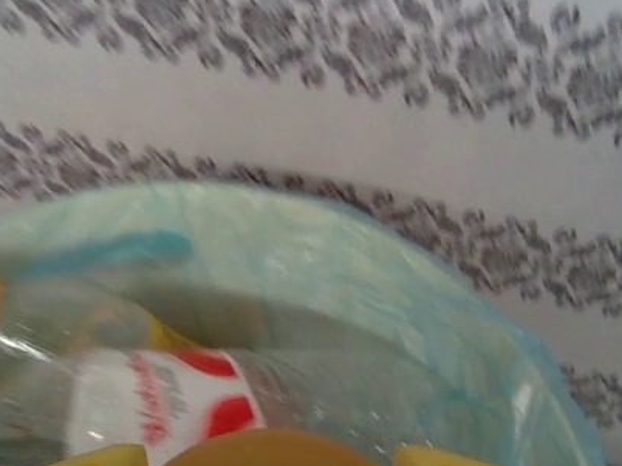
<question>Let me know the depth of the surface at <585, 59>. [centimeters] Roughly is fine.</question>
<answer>33 centimeters.</answer>
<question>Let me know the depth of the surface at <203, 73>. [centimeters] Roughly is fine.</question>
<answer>35 centimeters.</answer>
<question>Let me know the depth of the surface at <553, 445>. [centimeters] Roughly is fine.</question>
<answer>23 centimeters.</answer>
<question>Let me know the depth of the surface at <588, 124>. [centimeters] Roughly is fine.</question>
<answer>35 centimeters.</answer>
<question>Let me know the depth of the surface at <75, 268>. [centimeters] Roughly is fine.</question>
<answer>27 centimeters.</answer>
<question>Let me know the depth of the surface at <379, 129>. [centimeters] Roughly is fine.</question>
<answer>37 centimeters.</answer>
